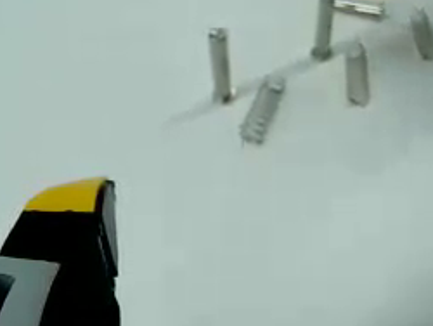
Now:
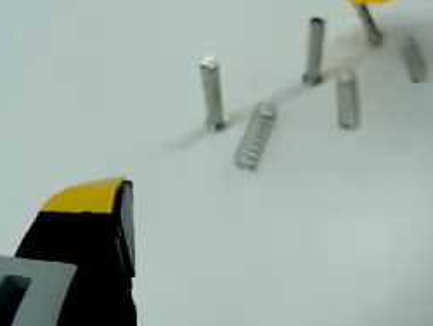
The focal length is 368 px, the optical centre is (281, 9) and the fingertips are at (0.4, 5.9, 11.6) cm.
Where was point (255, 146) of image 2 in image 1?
[262, 119]
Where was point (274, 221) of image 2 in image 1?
[280, 197]
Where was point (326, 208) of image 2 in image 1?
[333, 186]
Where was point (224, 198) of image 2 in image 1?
[228, 172]
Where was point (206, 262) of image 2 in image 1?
[209, 238]
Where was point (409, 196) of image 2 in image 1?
[417, 178]
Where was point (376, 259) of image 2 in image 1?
[384, 242]
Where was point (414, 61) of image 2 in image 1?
[426, 38]
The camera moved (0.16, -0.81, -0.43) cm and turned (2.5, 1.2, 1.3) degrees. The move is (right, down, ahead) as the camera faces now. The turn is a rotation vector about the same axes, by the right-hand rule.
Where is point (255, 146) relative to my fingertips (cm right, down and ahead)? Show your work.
Same point in image 1: (262, 119)
Lens distortion: small
Without the rotation = (262, 119) rotated by (-2.5, -1.2, -1.3) degrees = (257, 137)
Shift in y = 137 - 146 = -9 px, too small to triangulate
Depth by eye ≈ 23.5 cm
Right of the camera ≈ -1.7 cm
Down from the camera ≈ 9.2 cm
From the fingertips = (right, down, depth) - fingertips = (-1.7, 9.2, 23.5) - (0.4, 5.9, 11.6) = (-2.1, 3.3, 11.9) cm
Between the fingers? no
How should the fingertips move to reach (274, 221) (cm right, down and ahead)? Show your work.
Same point in image 1: (280, 197)
Lens distortion: too large to triangulate
Depth by eye ≈ 19.0 cm
Right of the camera ≈ -0.4 cm
Down from the camera ≈ 12.4 cm
From the fingertips = (right, down, depth) - fingertips = (-0.4, 12.4, 19.0) - (0.4, 5.9, 11.6) = (-0.8, 6.5, 7.4) cm
Between the fingers? no
